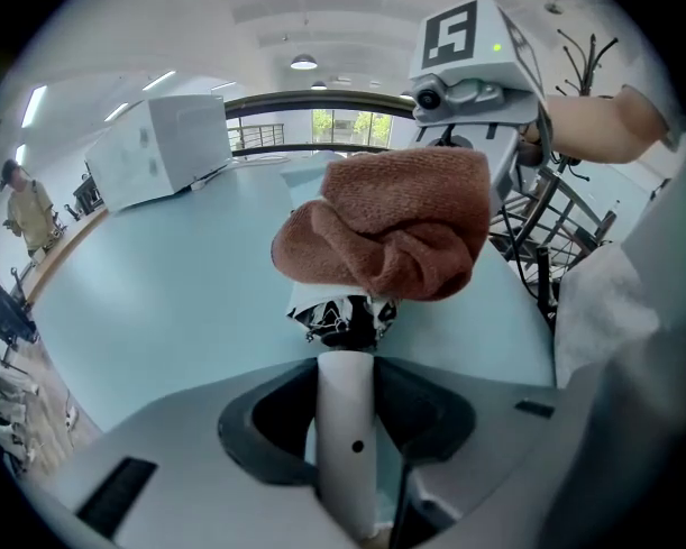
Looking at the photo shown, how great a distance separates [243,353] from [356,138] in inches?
233.80

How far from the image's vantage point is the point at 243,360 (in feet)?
0.345

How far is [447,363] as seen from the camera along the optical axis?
11.1 centimetres

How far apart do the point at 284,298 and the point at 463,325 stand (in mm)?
166

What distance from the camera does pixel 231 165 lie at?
479 millimetres

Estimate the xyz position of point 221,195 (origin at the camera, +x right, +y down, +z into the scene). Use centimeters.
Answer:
(-26.4, -17.2, 30.4)

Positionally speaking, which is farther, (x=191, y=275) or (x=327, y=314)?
(x=191, y=275)

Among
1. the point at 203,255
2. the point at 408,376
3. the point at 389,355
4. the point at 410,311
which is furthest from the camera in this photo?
the point at 203,255

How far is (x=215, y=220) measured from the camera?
9.19 inches

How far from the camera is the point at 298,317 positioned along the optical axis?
0.097 m

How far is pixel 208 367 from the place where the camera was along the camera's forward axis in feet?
0.318

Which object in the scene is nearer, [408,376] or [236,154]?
[408,376]

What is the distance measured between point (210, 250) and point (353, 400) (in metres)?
0.225

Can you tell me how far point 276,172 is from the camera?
0.419 m

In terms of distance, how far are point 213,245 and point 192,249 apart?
3.3cm

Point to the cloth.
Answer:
(395, 226)

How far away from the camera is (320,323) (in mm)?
95

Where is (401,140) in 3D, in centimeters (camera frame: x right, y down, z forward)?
(172.8, -397.0, 410.9)
